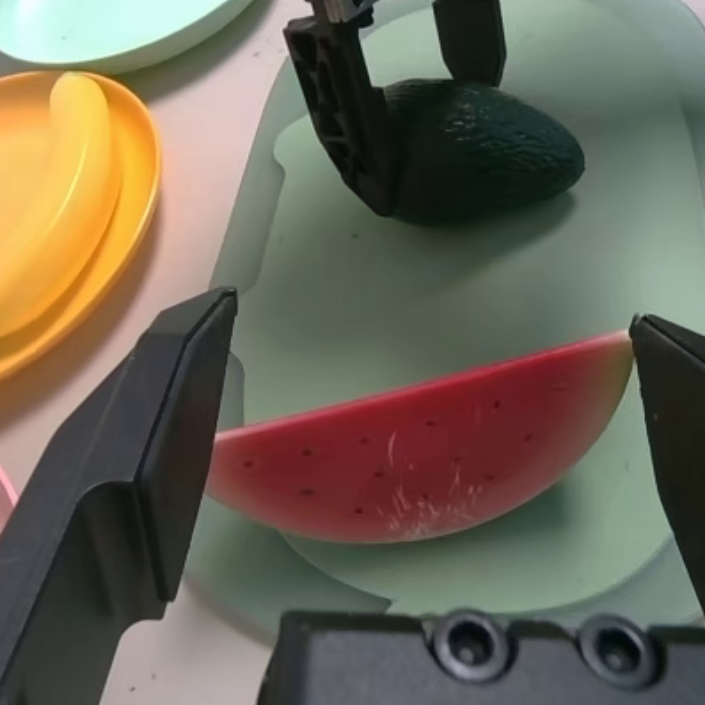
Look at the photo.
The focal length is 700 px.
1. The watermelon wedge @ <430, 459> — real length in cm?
10.0
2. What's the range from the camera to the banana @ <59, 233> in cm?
29.0
